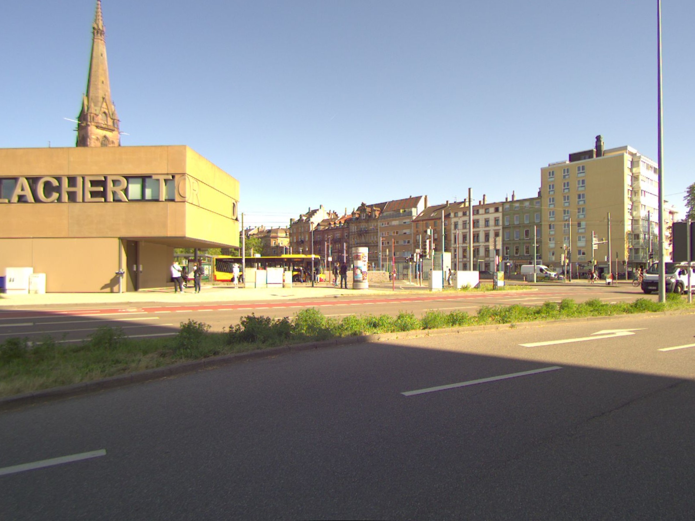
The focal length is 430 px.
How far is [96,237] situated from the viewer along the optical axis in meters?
22.7

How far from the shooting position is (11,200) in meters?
23.0

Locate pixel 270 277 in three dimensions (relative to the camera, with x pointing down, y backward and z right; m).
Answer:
(1.18, -30.93, -5.59)

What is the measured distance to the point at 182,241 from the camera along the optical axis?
27.7m

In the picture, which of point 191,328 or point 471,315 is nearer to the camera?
point 191,328

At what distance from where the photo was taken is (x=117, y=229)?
22.6m

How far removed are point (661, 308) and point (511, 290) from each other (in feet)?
36.7

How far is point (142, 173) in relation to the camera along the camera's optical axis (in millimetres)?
22831

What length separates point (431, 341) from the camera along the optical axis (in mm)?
8019

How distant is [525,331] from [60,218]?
23.7 m

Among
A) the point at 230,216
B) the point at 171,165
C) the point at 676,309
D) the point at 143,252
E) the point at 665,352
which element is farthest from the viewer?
the point at 230,216

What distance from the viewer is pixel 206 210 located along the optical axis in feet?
84.1

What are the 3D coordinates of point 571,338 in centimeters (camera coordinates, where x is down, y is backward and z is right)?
(151, -862, 453)

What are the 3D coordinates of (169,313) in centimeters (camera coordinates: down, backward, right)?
(151, -1276, -531)

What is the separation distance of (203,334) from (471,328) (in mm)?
5698

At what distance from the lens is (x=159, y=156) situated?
74.0 feet

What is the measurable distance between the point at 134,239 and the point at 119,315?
44.8 feet

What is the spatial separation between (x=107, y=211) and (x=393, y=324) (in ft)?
64.2

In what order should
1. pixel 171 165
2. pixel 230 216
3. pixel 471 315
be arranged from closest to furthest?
pixel 471 315
pixel 171 165
pixel 230 216

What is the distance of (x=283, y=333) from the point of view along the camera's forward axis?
8265mm

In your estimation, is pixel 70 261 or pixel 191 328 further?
pixel 70 261

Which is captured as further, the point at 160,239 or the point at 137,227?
the point at 160,239

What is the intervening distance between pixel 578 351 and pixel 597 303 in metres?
7.99
